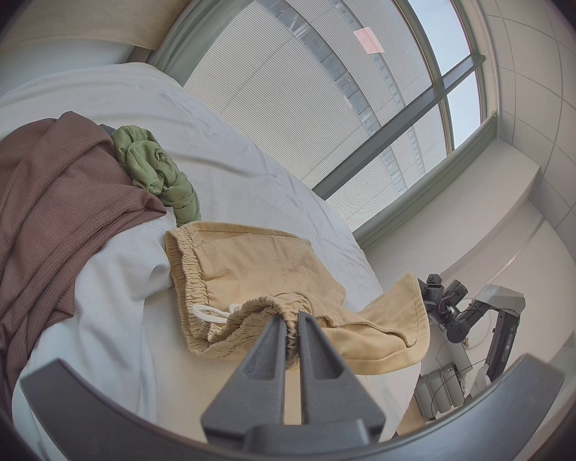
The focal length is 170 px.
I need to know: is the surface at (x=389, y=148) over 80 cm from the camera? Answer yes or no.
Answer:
yes
